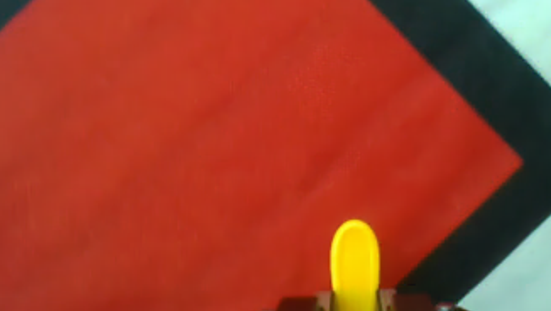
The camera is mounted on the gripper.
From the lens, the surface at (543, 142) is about 269 mm away.
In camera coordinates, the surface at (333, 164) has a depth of 279 mm.
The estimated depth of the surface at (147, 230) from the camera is 288 mm.
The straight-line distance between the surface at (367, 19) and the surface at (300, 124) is 46 mm.
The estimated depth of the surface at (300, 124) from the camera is 279 mm.
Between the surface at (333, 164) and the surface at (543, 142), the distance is 77 mm.
